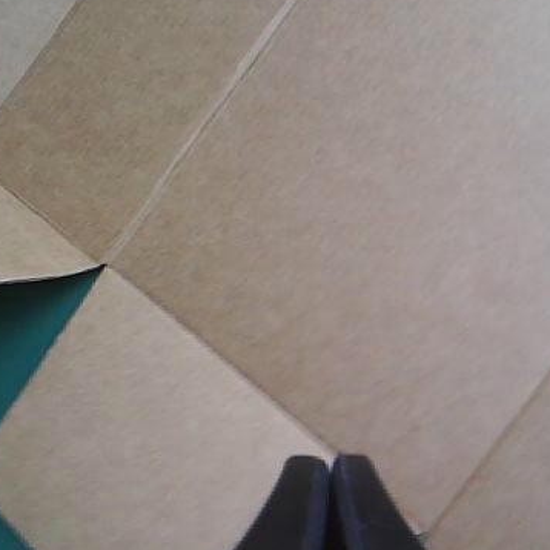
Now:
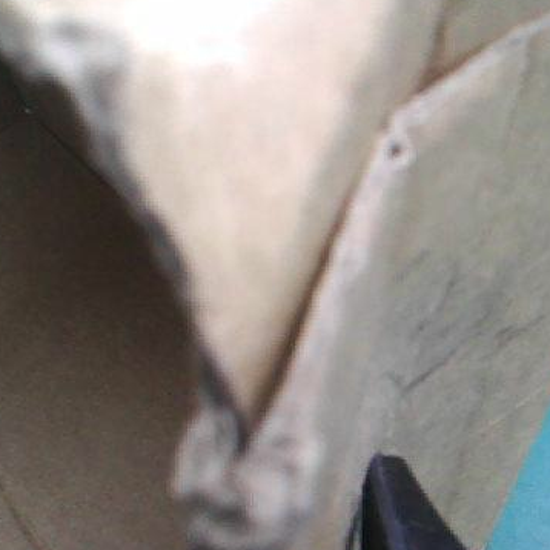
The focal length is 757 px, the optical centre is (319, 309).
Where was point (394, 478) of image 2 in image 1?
on the gripper
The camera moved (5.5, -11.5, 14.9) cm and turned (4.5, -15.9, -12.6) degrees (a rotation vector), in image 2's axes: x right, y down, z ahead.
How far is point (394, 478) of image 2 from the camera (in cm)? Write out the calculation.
Match in image 1: it moves with the camera, so can't triangulate
Depth ≈ 10.9 cm
